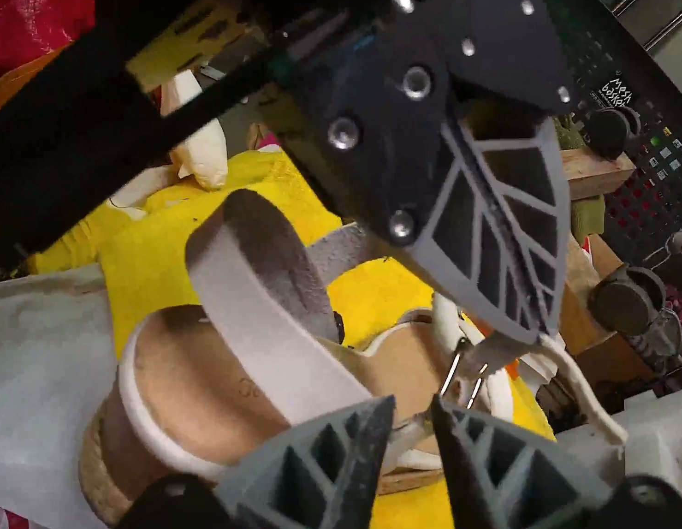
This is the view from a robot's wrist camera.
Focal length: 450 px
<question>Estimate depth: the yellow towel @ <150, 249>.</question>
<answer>21.7 cm.</answer>
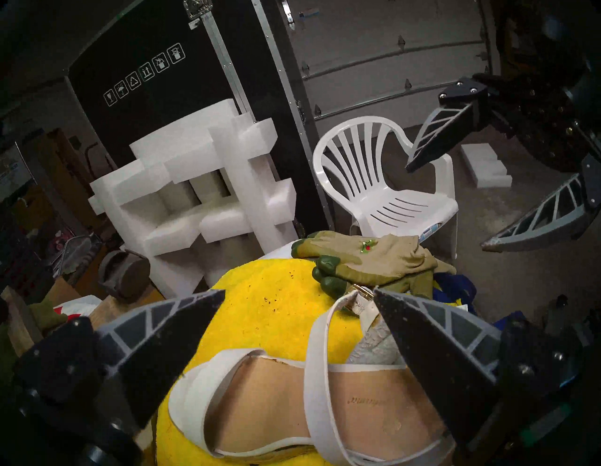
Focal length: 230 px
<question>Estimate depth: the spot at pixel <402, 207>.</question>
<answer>108.6 cm.</answer>
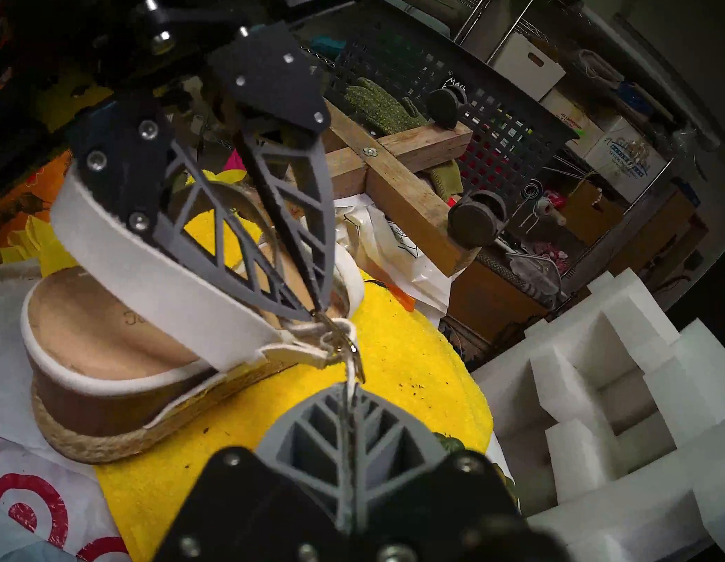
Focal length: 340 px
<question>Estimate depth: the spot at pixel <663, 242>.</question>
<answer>218.6 cm.</answer>
